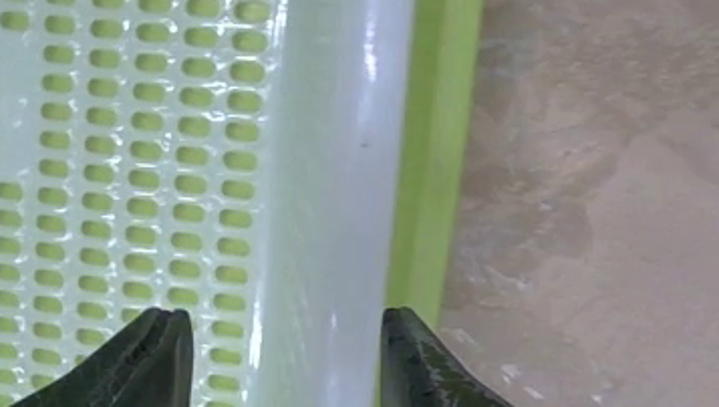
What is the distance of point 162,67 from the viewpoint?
0.923 feet

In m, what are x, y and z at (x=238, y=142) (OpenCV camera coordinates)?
(-0.040, -0.020, 0.281)

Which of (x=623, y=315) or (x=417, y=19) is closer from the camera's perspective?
(x=417, y=19)

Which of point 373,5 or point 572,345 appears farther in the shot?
point 572,345

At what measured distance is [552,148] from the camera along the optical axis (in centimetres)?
27.9

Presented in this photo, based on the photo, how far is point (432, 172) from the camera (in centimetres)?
20.1

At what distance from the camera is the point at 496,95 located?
10.93 inches

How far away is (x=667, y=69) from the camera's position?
271 mm

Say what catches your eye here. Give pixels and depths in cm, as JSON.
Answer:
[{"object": "green basket", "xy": [359, 53], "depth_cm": 17.3}]

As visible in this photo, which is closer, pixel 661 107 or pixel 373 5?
pixel 373 5

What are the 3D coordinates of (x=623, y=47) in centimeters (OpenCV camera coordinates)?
(8.2, -4.9, 27.1)

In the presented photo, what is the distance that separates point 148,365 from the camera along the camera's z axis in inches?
4.32

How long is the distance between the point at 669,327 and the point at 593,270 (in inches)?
1.21

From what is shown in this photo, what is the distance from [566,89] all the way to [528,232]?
0.155 feet

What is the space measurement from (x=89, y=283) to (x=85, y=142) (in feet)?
0.16

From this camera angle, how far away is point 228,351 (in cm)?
29.1

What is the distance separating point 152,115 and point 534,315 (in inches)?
5.59

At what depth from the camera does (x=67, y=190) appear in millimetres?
289
